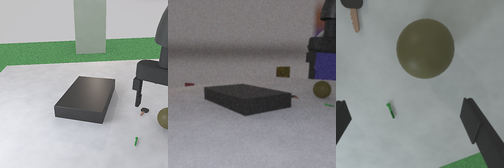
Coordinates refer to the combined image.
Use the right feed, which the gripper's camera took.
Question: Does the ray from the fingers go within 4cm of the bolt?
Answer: No

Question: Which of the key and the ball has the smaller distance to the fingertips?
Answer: ball

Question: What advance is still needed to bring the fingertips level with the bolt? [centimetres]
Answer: 6.7

